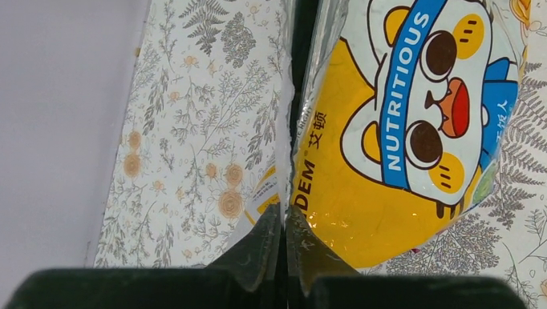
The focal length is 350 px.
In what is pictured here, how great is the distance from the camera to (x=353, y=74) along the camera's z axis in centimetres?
16.1

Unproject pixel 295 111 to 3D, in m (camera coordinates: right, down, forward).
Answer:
(0.008, -0.016, 0.129)

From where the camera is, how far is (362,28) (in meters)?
0.159

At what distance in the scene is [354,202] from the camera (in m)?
0.163

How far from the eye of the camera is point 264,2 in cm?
45.8

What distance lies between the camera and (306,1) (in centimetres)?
12.9

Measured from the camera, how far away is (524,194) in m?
0.308

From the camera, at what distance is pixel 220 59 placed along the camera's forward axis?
489 mm

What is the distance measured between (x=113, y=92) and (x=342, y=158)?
20.41 inches

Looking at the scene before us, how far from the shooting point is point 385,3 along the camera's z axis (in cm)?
16.2

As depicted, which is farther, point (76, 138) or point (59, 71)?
point (76, 138)

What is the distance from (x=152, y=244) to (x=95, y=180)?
0.156 meters

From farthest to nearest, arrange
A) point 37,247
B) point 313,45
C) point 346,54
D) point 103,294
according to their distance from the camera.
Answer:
point 37,247 → point 346,54 → point 313,45 → point 103,294

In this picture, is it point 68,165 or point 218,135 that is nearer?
point 218,135

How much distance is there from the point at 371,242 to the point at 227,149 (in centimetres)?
33.5

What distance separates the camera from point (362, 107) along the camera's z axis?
16.5 centimetres

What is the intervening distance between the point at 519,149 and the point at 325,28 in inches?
11.06

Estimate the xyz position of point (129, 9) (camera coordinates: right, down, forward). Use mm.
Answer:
(-227, -230, 564)

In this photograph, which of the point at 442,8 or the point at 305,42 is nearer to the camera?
the point at 305,42

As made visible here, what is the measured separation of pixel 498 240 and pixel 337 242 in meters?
0.249

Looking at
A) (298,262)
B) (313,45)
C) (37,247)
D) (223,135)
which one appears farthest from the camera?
(37,247)

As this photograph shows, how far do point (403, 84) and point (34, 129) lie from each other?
0.508 metres

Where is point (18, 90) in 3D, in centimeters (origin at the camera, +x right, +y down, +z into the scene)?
(-33.0, -8.3, 46.2)
